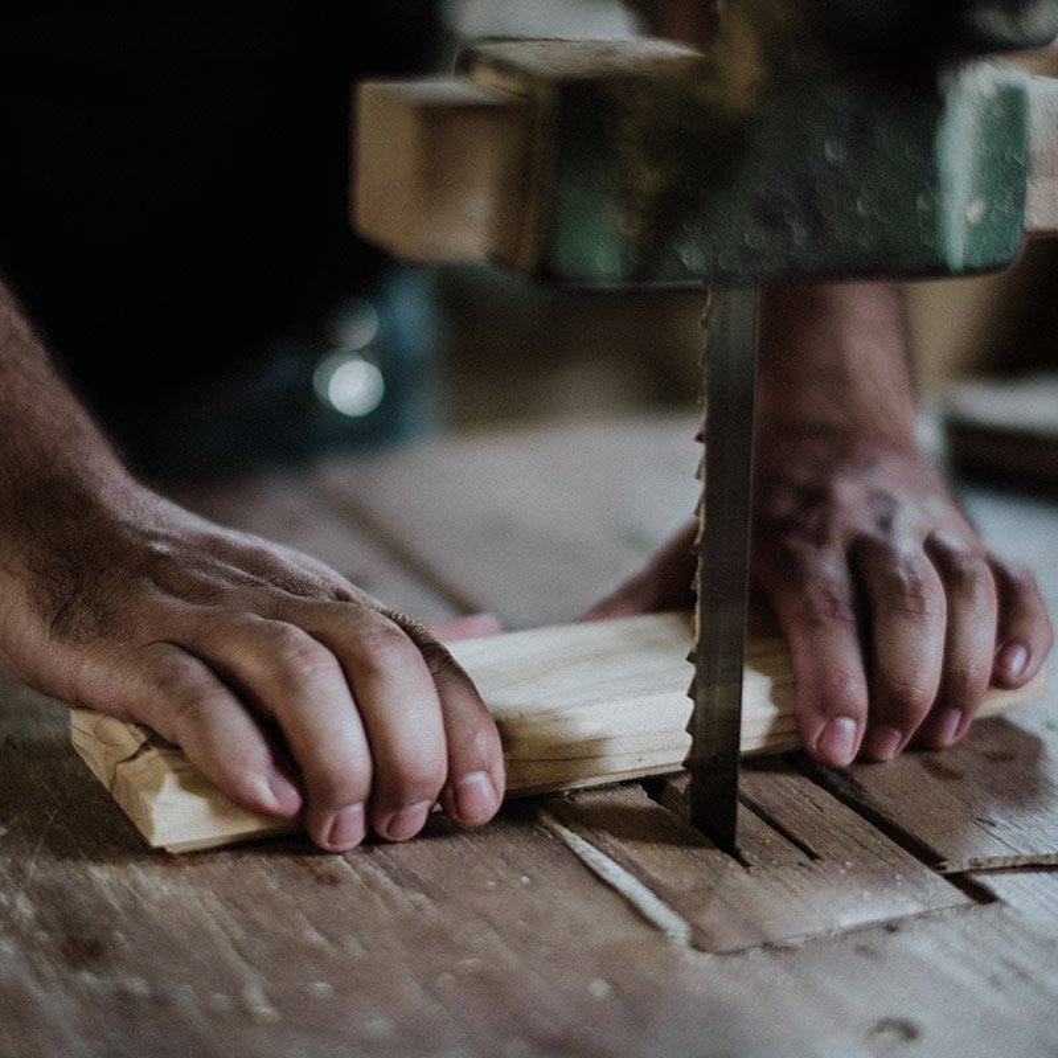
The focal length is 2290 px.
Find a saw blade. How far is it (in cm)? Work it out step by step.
Location: (724, 561)
Opposite edges: (716, 843), (732, 291)
Span in the image = sqrt((732 - 716)**2 + (843 - 291)**2) = 552 px
True span ~ 19.4 cm
Depth = focal length * true span / span in the image = 2290 * 19.4 / 552 = 80.5 cm
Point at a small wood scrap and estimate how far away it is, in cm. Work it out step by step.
Location: (533, 712)
Opposite edges: (103, 784), (1042, 685)
Span in the image = sqrt((1042 - 103)**2 + (784 - 685)**2) = 944 px
True span ~ 35.1 cm
Depth = focal length * true span / span in the image = 2290 * 35.1 / 944 = 85.1 cm
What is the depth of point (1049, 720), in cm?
92.9
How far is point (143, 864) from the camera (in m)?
0.79
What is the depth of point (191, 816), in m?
0.79
